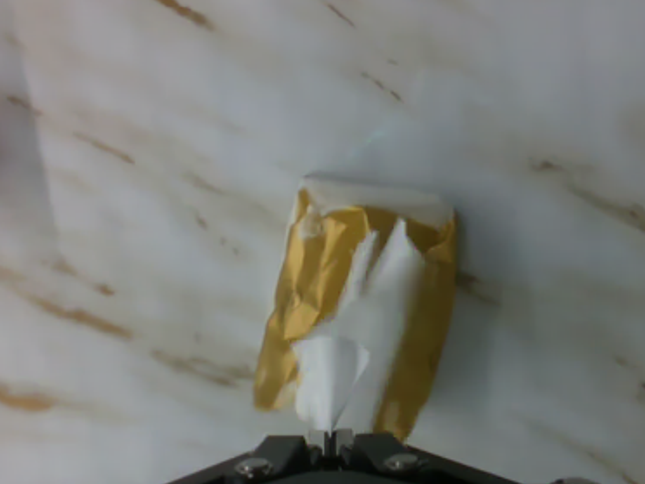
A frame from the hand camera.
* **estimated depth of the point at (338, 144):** 445mm.
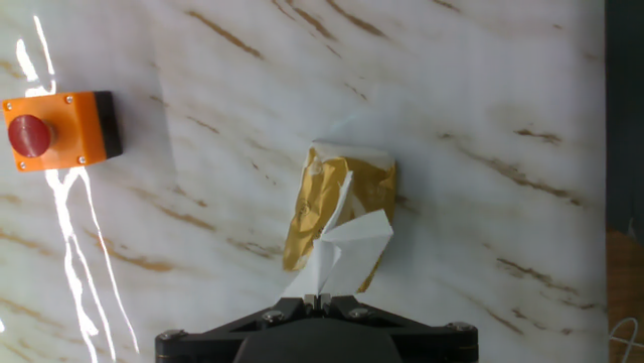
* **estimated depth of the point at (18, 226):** 538mm.
